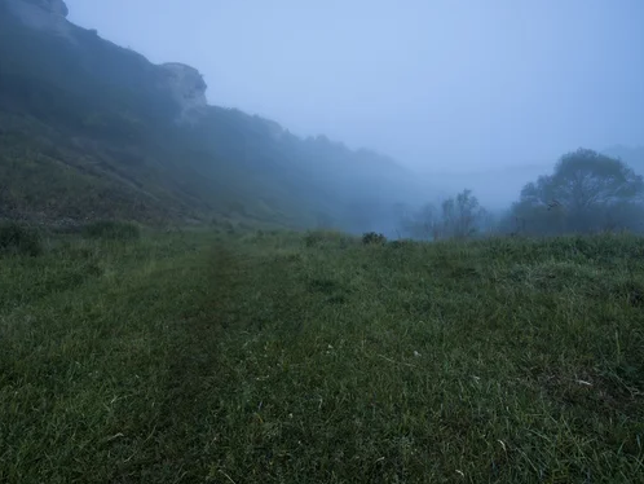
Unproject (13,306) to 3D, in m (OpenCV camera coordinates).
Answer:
(-6.85, 1.40, 6.67)

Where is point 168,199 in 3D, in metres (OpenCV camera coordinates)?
(-26.41, -7.31, 51.95)

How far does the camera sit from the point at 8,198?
21.2 metres

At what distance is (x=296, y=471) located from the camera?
9.85ft

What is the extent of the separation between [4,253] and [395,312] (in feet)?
43.3

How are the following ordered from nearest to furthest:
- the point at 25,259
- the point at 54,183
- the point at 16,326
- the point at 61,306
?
the point at 16,326 < the point at 61,306 < the point at 25,259 < the point at 54,183

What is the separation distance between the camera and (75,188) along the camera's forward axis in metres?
30.4

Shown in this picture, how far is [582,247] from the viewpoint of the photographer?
1105 centimetres

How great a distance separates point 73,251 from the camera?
12320 mm

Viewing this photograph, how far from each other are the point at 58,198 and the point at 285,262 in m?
25.8

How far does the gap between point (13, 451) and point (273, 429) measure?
2486 mm

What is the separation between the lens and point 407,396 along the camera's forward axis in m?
3.91

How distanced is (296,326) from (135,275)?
680 cm

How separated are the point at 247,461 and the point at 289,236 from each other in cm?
2520

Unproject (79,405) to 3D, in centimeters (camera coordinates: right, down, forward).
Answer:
(-287, 192, 365)

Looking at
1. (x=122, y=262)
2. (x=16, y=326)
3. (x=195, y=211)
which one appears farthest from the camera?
(x=195, y=211)

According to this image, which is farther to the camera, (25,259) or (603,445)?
(25,259)

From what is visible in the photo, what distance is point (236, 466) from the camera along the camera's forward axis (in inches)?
121

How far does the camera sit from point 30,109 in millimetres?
57292

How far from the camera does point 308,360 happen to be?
4793 millimetres

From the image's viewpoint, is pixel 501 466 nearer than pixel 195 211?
Yes

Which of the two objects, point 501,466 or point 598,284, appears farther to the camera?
point 598,284

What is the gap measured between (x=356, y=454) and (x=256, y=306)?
4882 millimetres
